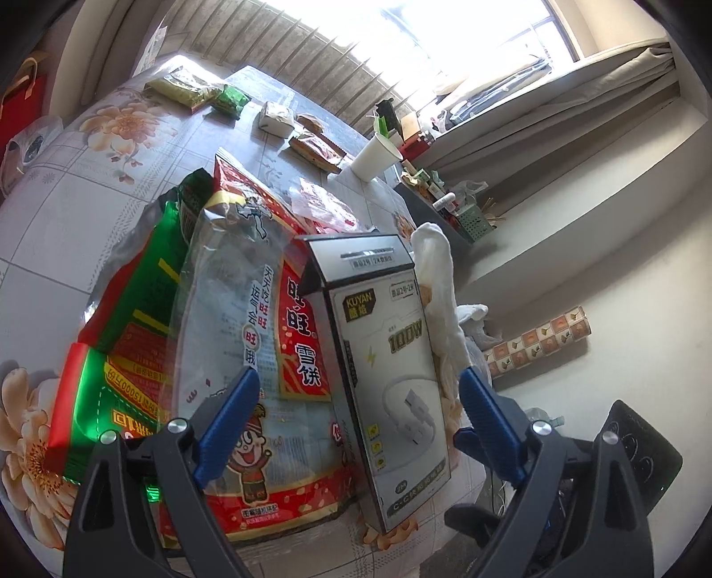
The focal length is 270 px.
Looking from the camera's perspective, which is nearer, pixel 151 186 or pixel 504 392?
pixel 151 186

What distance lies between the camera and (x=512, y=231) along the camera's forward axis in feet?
4.022

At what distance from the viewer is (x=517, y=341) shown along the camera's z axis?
138.2 centimetres

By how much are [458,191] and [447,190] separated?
6.6 cm

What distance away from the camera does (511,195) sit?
1247 mm

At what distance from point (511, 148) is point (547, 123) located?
25.1 centimetres

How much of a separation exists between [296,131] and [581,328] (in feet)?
5.079

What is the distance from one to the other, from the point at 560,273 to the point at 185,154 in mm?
1792

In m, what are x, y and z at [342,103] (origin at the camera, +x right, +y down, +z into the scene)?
(-0.099, -1.510, 1.708)

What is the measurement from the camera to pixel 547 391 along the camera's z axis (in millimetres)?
1303

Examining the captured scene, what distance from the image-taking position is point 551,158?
1.036m

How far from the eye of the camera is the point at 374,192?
0.503 meters

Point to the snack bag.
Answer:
(276, 356)

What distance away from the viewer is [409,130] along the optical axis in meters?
1.375

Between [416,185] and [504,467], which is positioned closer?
[504,467]

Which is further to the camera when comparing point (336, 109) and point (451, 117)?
point (336, 109)

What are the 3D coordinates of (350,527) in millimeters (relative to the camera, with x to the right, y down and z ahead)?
(-4, 179, 161)

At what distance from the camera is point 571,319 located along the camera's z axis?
1.153 m
